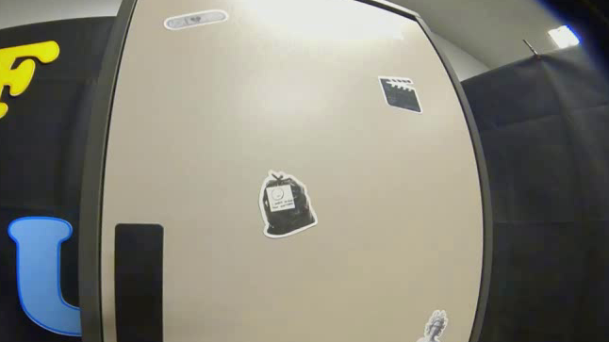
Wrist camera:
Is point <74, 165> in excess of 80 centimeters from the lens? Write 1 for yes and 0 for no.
0
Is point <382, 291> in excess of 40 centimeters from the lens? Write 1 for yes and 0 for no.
0
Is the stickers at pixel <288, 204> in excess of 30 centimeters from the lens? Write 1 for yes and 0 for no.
0
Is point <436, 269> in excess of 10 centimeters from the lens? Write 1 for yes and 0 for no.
1
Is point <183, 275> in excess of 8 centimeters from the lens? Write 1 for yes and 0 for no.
1
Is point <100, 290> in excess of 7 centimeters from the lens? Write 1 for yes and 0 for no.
1
